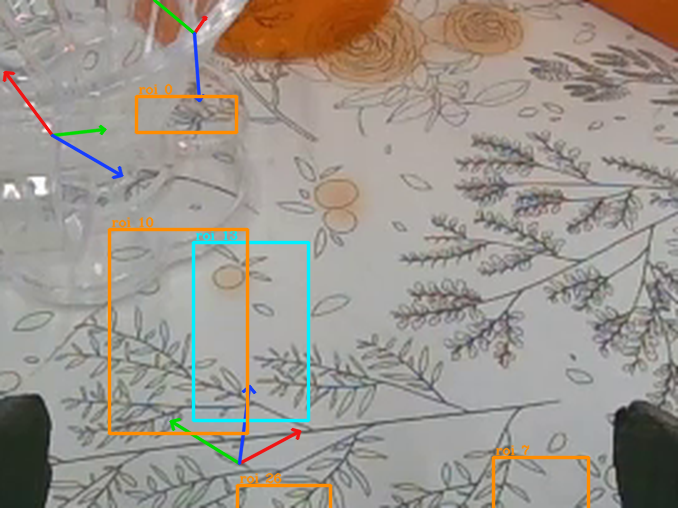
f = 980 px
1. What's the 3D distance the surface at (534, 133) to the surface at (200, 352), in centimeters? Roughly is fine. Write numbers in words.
Thirteen centimetres
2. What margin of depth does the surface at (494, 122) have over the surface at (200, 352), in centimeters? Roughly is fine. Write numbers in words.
Five centimetres
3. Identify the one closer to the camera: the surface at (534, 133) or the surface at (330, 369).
The surface at (330, 369)
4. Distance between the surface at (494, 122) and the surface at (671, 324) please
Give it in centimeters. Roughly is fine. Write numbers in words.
Eight centimetres
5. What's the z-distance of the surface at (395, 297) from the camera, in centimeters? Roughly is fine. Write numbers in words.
Twenty-seven centimetres
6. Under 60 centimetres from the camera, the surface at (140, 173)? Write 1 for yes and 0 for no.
1
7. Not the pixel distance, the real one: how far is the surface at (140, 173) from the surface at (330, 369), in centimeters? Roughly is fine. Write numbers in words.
Eight centimetres
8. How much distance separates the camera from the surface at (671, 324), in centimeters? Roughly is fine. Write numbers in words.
Twenty-seven centimetres
